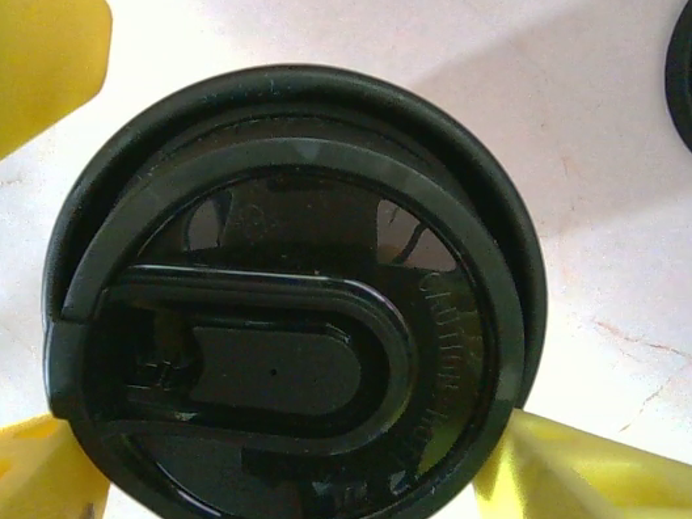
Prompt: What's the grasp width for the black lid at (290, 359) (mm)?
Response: 81 mm.

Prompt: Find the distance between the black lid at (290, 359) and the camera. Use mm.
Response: 78 mm.

